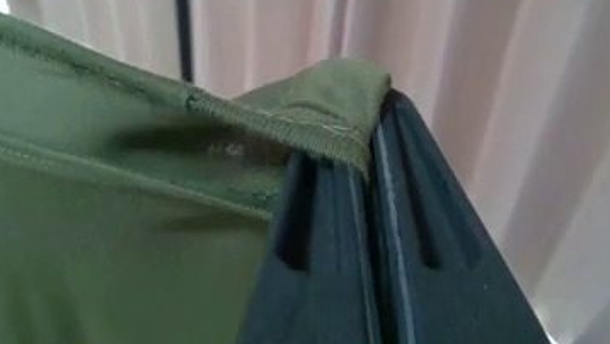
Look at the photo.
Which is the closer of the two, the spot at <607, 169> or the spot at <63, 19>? That's the spot at <607, 169>.
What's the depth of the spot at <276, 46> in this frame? 1.016 metres from the camera.
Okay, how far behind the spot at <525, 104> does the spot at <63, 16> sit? 0.510 metres more distance.
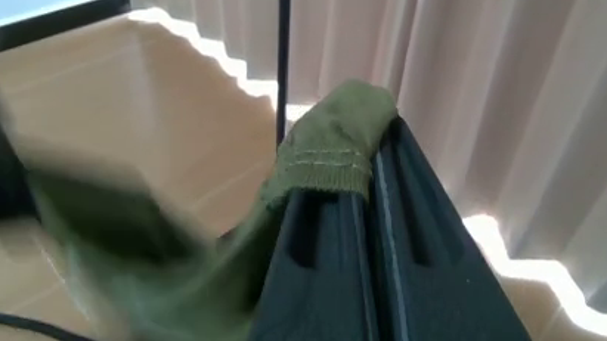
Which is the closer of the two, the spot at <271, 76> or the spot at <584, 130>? That's the spot at <584, 130>.
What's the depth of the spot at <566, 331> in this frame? 0.957 metres from the camera.
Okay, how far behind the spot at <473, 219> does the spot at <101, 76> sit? 0.424 metres more distance.
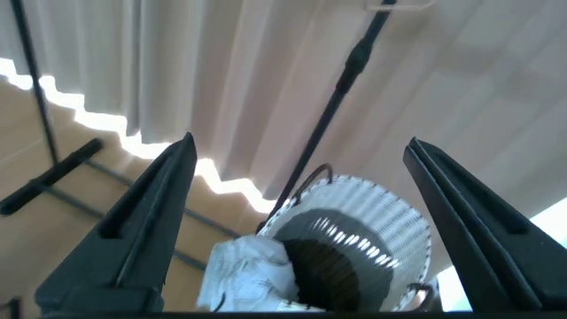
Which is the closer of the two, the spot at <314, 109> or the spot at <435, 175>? That's the spot at <435, 175>.
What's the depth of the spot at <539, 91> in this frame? 0.747 metres from the camera.
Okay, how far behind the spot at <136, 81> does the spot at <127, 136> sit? 0.146 metres more distance.
